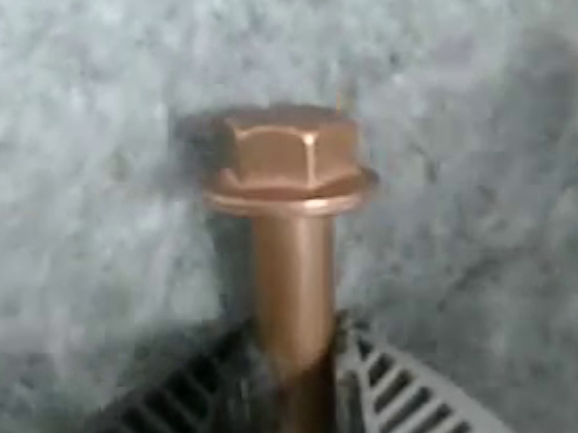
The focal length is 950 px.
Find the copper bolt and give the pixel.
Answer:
(293, 167)

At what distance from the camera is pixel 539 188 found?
11.4 cm

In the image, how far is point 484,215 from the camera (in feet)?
0.379

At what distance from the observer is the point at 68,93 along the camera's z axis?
0.391ft

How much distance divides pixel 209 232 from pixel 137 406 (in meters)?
0.024

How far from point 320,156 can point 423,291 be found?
2.5 centimetres

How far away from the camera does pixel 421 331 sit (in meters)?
0.119

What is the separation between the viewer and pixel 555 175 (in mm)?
114

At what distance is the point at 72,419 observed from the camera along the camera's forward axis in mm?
128

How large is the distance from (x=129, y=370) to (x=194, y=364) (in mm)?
14

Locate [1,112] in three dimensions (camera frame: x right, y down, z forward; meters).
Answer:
(-0.037, -0.013, 0.121)

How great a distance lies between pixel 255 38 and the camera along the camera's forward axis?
115 millimetres

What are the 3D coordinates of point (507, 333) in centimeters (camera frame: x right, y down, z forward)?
(2.7, 1.5, 11.8)

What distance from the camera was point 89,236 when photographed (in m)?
0.123
